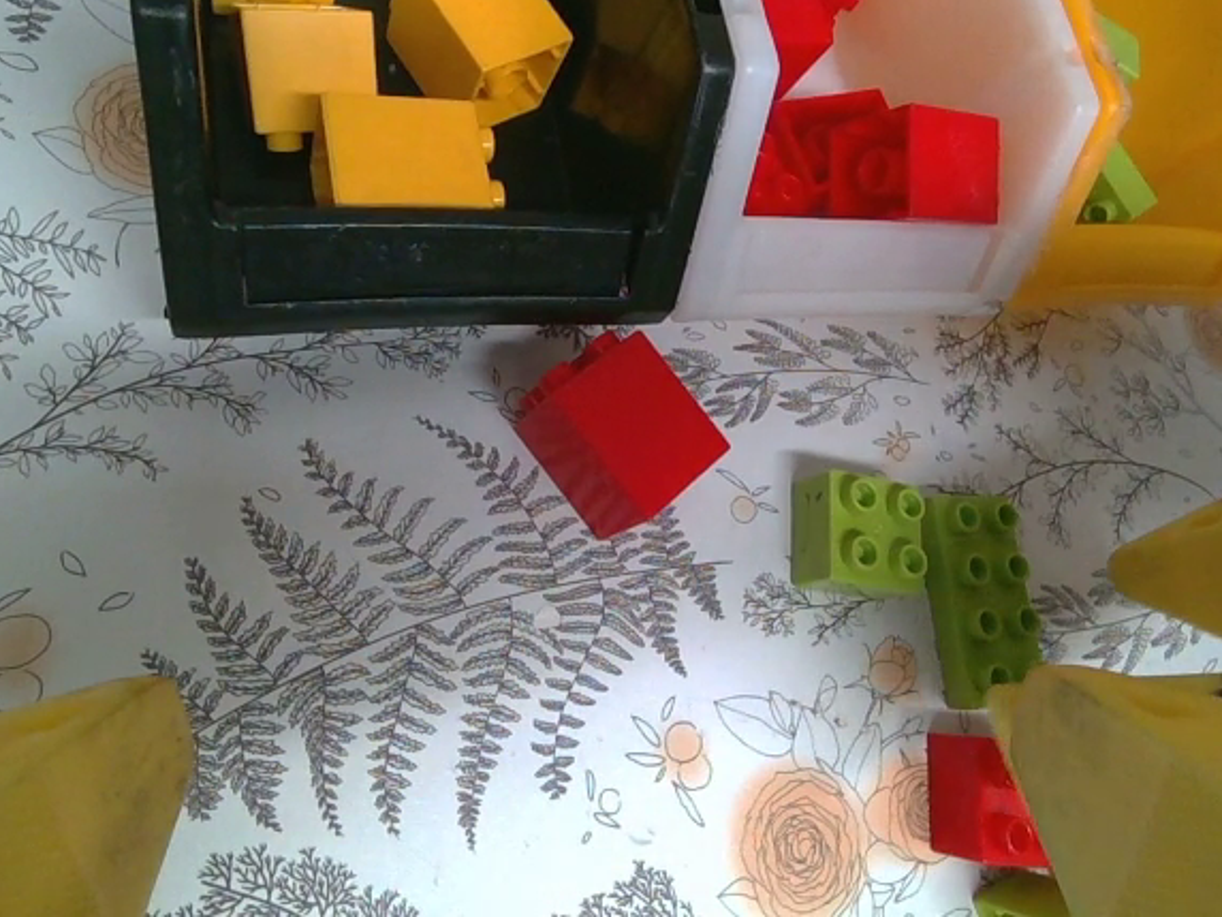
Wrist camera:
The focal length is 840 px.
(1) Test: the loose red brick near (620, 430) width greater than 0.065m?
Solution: No
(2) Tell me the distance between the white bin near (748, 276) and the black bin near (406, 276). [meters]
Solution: 0.09m
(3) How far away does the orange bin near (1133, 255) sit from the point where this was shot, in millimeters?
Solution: 277mm
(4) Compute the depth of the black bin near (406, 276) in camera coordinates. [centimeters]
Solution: 19cm
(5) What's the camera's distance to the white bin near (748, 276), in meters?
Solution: 0.22m
